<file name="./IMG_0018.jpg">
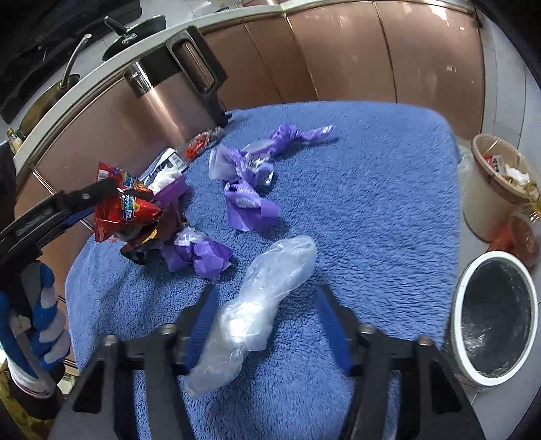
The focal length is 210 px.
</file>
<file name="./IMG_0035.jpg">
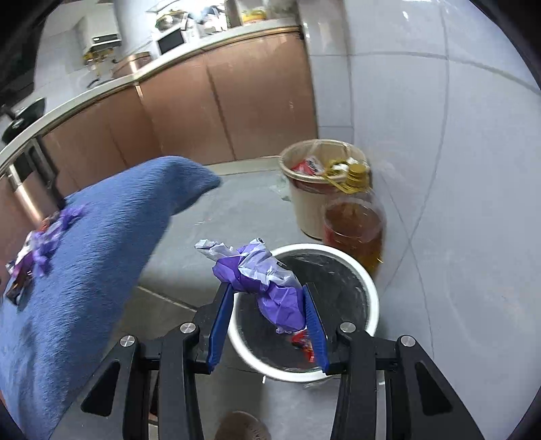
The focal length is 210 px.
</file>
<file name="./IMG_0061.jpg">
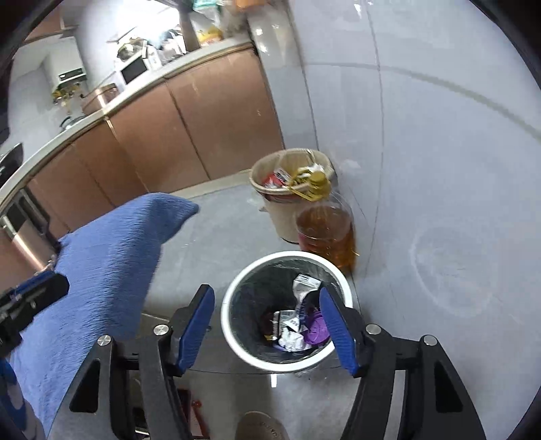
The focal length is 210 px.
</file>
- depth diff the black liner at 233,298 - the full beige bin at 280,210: -0.258 metres
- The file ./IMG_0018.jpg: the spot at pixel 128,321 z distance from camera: 0.177 metres
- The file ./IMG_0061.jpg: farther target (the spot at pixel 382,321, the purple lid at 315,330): the purple lid at 315,330
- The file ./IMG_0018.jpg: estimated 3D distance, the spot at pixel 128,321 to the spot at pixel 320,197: 0.233 metres
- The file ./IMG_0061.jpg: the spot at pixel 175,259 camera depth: 0.915 metres
